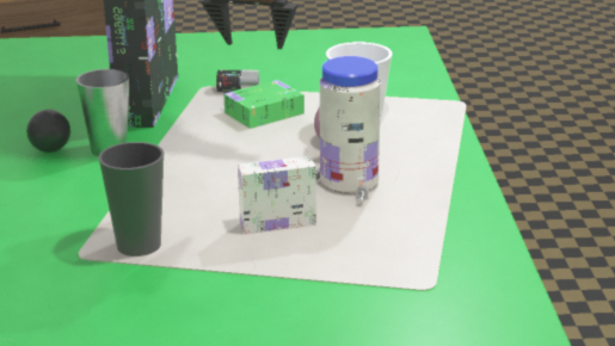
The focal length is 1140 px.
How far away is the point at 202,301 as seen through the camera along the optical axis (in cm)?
115.9

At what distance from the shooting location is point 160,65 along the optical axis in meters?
1.590

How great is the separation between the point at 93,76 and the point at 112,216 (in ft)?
1.024

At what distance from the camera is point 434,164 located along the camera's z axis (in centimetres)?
143.7

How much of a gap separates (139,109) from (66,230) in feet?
0.971

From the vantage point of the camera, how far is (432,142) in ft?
4.908

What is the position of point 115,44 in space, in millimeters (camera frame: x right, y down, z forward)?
(-256, -171, 1506)

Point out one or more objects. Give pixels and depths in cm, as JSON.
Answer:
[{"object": "battery", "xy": [235, 79], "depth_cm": 164.3}, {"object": "cup", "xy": [134, 195], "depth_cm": 119.7}, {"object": "jar", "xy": [349, 123], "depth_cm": 131.9}]

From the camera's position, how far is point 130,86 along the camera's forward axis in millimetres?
1531

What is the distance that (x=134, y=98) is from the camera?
1.538 m

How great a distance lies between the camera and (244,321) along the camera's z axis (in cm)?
112.5

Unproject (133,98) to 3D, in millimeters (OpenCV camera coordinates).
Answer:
(-237, -101, 1539)

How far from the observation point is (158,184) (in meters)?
1.210
